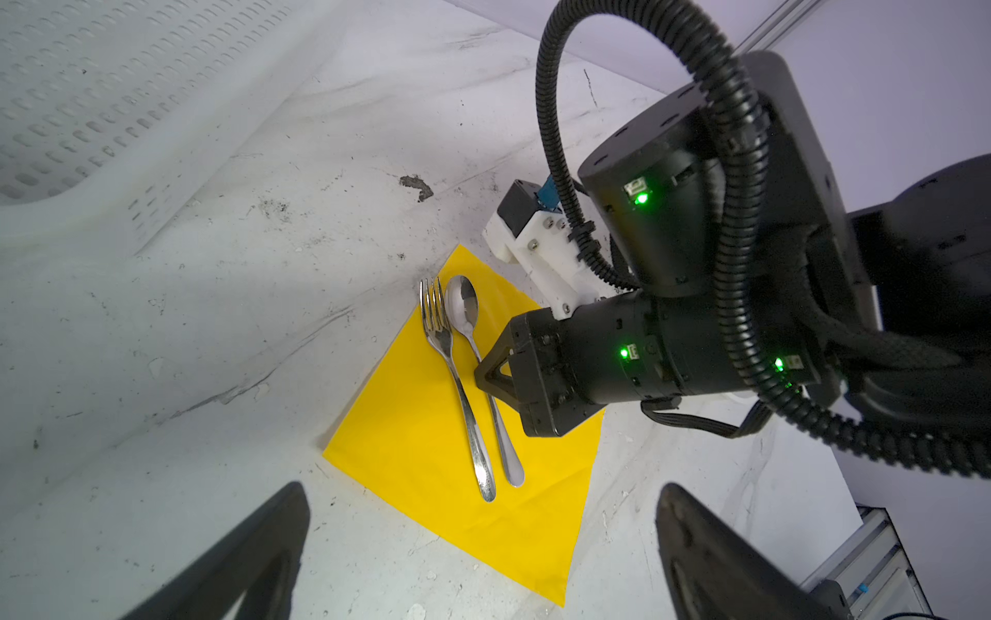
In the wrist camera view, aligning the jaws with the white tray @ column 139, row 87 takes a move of 243 mm to the left and 107 mm up.
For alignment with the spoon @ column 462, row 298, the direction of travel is left.
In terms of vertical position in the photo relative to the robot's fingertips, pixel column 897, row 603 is further down.
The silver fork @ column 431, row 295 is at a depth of 296 mm.
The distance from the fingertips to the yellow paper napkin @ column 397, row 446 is 168 mm.
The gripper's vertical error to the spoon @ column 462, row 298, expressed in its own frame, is 40 mm down.
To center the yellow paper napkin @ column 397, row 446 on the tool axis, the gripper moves 60 mm to the left and 104 mm down.
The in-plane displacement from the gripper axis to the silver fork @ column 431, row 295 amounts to 43 mm to the left and 38 mm down.
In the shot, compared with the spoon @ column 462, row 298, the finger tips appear lower.
